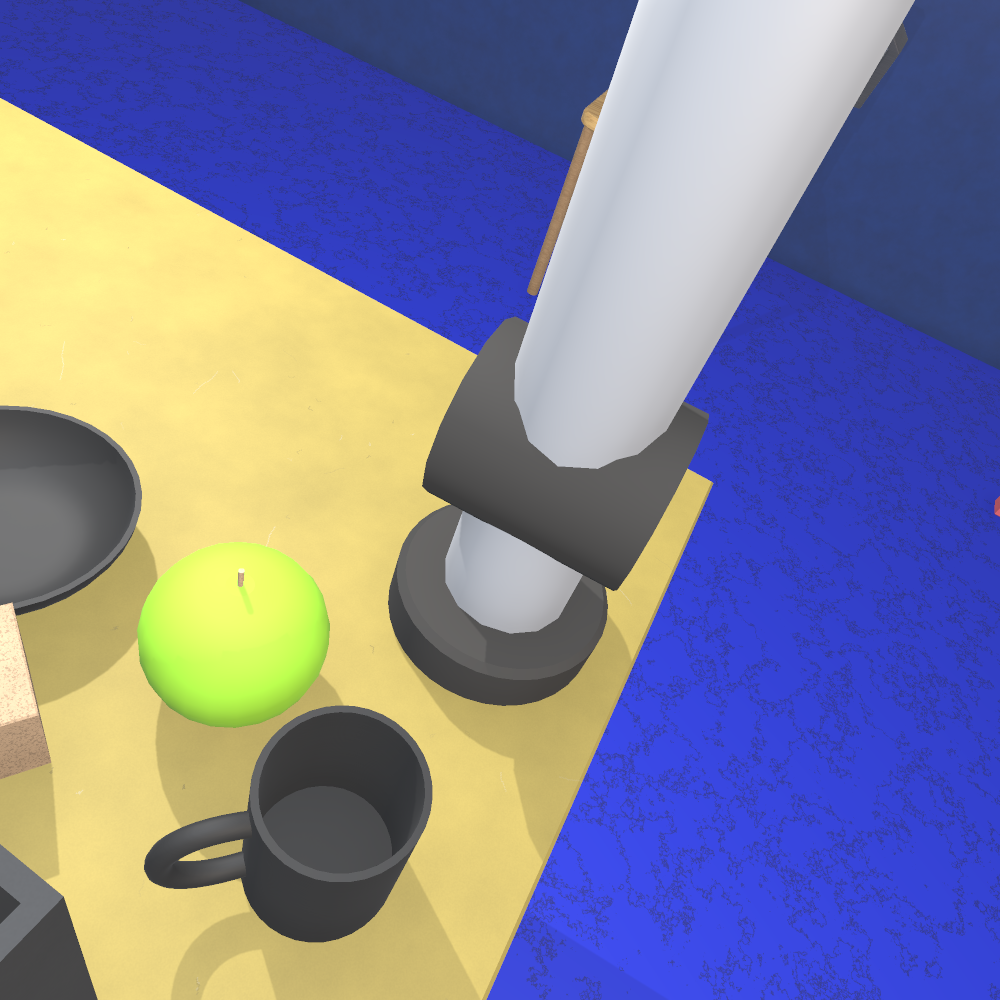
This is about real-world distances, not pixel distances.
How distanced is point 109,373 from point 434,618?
10.61 inches

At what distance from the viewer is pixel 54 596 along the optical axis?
0.384 metres

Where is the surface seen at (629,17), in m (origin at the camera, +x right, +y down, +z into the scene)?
(0.362, -1.347, 2.368)

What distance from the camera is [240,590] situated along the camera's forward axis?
36.1cm

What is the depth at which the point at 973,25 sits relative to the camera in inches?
81.47

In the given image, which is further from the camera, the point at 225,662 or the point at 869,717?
the point at 869,717

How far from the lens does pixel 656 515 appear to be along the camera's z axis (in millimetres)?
342

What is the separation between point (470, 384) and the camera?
0.349 meters

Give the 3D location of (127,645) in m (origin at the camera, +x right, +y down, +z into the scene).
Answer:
(-0.182, 0.071, 0.414)

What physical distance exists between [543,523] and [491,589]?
7.1 centimetres

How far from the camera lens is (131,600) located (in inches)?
16.95

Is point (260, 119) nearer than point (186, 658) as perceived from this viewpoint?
No

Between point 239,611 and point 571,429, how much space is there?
0.519ft

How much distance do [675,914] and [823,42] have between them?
1.215 metres

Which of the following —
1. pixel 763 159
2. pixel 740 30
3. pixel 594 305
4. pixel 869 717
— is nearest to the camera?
pixel 740 30

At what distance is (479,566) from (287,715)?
0.388 ft

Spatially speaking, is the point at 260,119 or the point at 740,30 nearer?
the point at 740,30

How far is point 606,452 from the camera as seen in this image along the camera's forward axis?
1.102 ft

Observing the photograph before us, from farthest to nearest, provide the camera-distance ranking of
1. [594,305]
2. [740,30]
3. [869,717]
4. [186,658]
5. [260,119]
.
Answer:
1. [260,119]
2. [869,717]
3. [186,658]
4. [594,305]
5. [740,30]

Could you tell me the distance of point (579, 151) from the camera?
6.094 feet

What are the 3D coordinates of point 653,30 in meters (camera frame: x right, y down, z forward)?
(0.042, -0.128, 0.232)

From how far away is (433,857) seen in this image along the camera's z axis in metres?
0.387

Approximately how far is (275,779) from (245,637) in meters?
0.061
